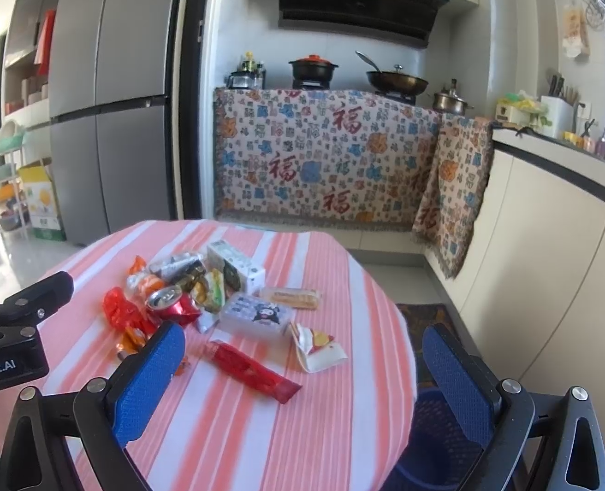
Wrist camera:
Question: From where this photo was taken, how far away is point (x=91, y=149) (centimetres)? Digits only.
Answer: 104.5

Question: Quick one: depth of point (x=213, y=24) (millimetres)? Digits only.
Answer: 823

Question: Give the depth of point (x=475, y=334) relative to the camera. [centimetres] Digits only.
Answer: 82.9

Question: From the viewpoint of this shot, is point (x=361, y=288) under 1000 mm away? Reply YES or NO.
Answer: YES

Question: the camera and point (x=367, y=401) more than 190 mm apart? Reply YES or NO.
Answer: YES

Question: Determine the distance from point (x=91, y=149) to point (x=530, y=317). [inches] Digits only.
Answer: 72.3

